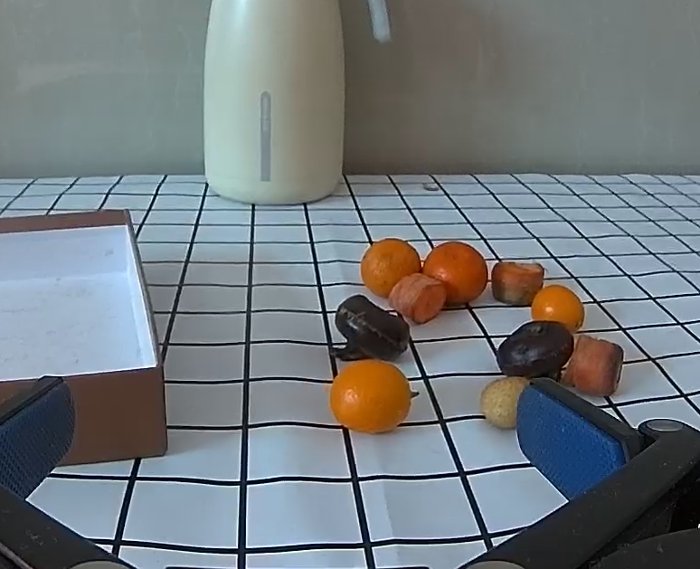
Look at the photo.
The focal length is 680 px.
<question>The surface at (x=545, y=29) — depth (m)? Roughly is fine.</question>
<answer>0.71 m</answer>
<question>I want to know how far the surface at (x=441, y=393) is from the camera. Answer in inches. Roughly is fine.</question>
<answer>14 in</answer>
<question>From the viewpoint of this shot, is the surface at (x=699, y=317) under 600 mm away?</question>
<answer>Yes</answer>
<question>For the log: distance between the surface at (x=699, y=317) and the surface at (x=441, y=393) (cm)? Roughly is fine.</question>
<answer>22 cm</answer>
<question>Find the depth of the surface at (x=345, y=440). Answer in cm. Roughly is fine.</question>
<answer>31 cm</answer>
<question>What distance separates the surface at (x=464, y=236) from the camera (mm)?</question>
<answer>565 mm</answer>
